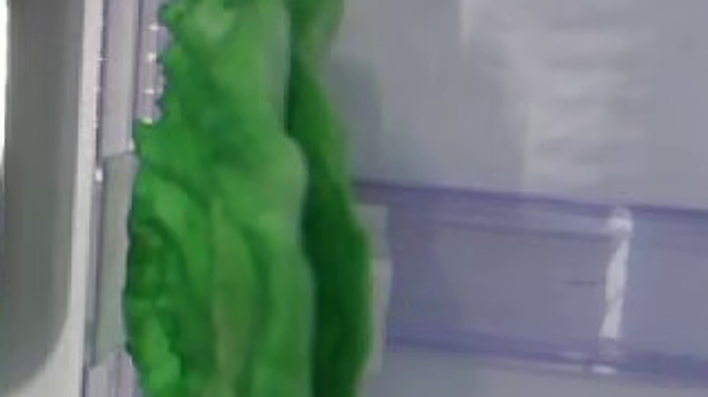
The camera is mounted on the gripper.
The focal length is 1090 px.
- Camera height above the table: 22 centimetres.
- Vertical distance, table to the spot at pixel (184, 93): 10 centimetres.
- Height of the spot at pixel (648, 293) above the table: 0 centimetres.
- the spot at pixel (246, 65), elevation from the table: 10 centimetres.
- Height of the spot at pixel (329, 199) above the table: 9 centimetres.
